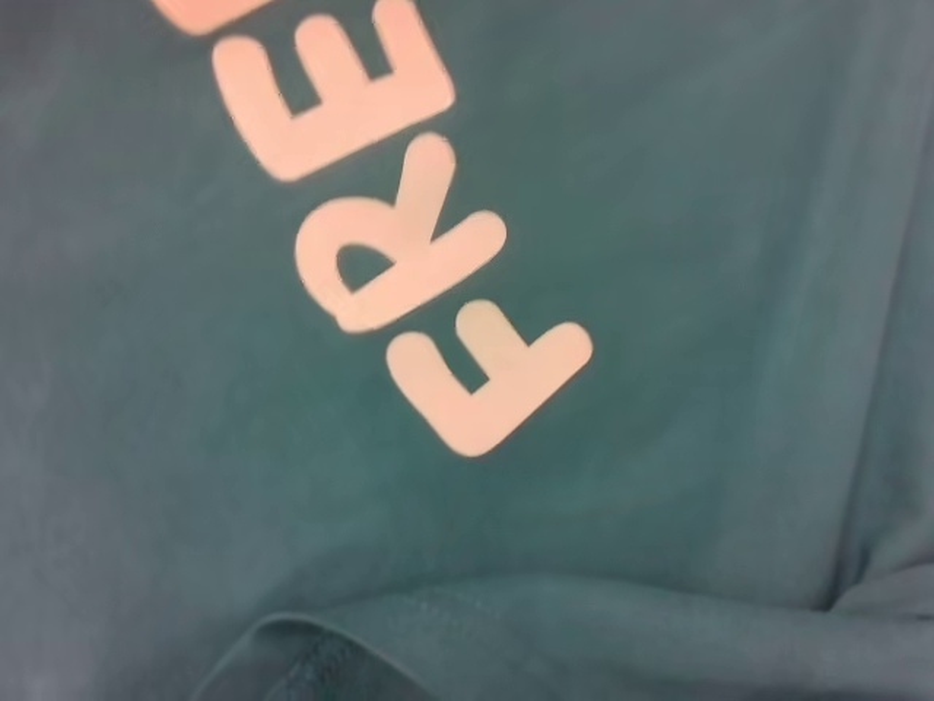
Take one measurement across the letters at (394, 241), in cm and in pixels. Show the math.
Actual size ≈ 2.8 cm
Endpoints: (364, 198), (434, 297)
Apparent size = √((434 − 364)² + (297 − 198)²) = 121 px
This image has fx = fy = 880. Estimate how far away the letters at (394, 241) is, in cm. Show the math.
Depth = focal length × actual size ÷ apparent size = 880 × 2.8 ÷ 121 = 20.4 cm
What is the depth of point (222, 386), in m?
0.191
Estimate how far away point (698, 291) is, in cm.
23.3
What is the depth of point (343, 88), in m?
0.210
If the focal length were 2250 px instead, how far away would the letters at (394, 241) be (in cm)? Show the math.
Depth = focal length × actual size ÷ apparent size = 2250 × 2.8 ÷ 121 = 52.1 cm
